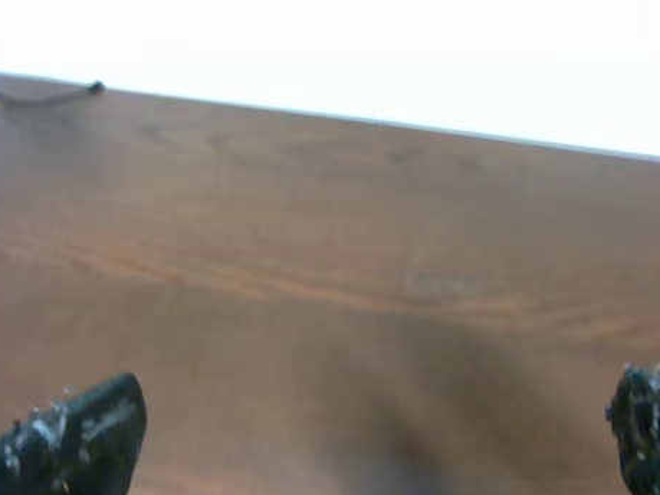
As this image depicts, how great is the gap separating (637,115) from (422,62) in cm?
30.6

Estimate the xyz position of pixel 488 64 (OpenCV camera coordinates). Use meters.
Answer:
(0.208, -0.240, 0.594)

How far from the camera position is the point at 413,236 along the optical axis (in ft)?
1.637

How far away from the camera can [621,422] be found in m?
0.088

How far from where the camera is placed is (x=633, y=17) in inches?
20.79

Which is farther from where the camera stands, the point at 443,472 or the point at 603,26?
the point at 603,26

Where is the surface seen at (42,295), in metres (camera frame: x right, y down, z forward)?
(-0.252, 0.043, 0.429)

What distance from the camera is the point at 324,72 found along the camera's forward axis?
643 millimetres

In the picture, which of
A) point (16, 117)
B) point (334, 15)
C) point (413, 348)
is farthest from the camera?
point (16, 117)

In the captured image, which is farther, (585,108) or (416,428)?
(585,108)

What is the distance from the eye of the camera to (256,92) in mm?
681

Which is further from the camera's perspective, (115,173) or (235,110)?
(235,110)

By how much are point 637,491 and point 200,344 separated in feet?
1.167

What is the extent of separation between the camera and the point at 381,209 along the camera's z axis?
1.739 ft

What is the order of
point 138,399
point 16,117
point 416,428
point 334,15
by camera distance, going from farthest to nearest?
point 16,117 > point 334,15 > point 416,428 > point 138,399

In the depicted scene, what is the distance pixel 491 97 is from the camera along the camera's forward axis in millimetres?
623

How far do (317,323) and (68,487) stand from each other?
1.114 feet

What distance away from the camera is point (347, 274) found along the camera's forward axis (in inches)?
18.02

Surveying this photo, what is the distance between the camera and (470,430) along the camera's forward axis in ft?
1.126

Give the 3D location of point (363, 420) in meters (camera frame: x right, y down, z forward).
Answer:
(0.026, 0.131, 0.350)

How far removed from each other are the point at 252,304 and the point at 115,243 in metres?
0.160

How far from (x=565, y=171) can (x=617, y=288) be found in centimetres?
20.8

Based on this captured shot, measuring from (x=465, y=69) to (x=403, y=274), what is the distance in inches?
12.53
